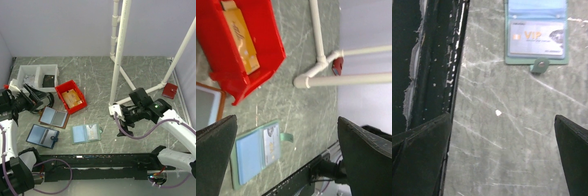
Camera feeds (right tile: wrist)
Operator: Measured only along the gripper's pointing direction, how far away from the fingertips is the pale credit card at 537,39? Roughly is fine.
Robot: 0.17 meters
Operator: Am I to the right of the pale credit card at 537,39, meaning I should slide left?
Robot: nope
